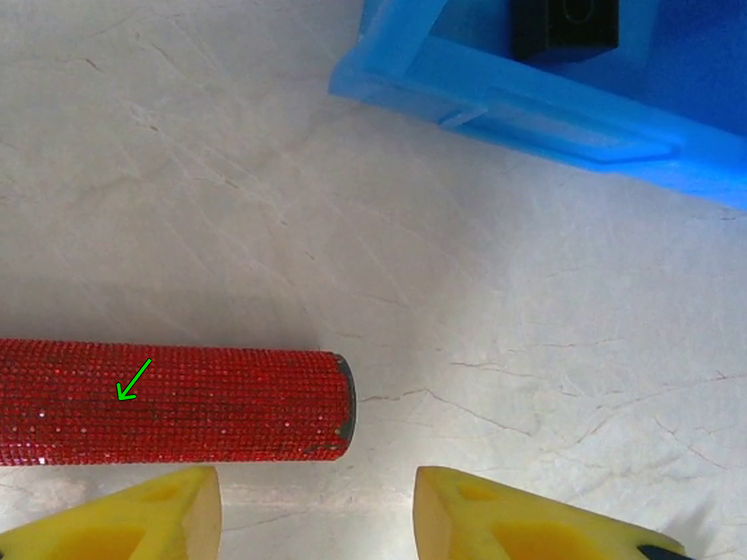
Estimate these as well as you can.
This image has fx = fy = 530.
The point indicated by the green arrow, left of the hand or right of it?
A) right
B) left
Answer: B
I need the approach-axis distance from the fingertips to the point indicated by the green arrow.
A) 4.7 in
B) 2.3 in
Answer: B
